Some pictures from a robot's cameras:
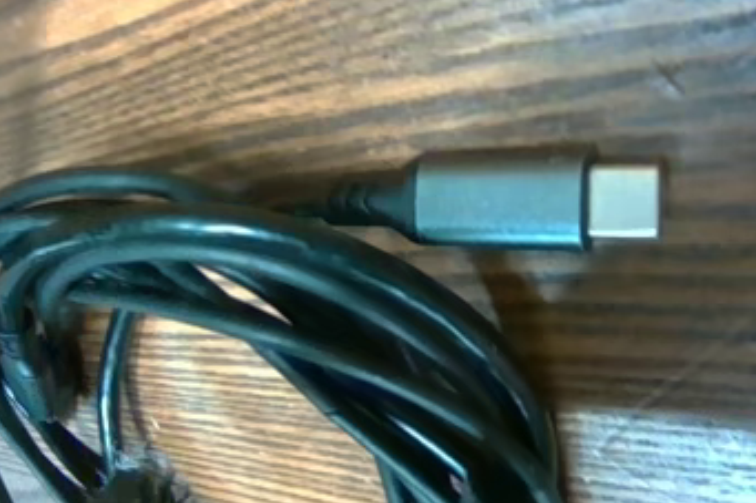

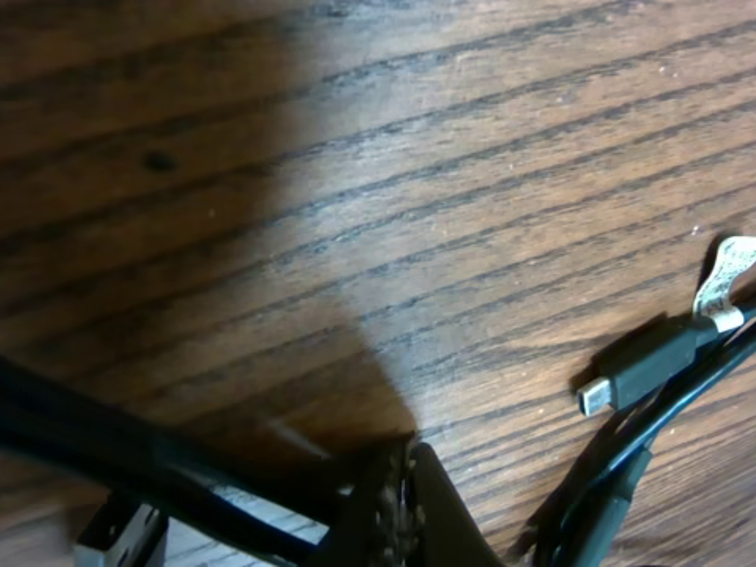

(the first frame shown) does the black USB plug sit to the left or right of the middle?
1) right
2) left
1
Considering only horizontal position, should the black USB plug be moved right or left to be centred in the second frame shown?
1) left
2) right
1
